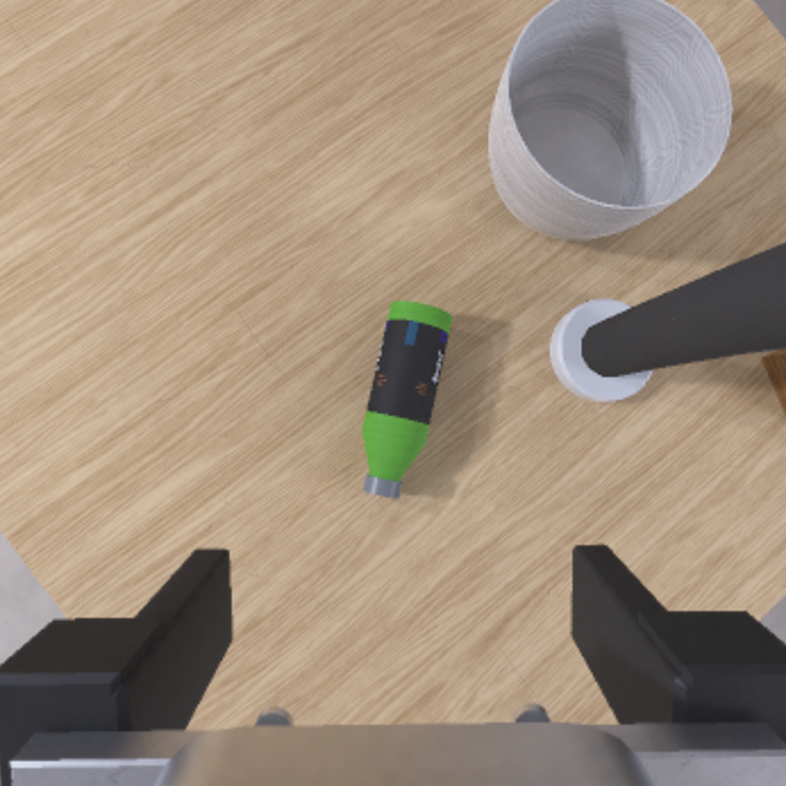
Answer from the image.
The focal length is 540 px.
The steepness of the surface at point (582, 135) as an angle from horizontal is 0°.
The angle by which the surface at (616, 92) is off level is 73°.
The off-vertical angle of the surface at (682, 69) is 2°.
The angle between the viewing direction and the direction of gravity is 6°.
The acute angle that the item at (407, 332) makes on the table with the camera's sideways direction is 77°.
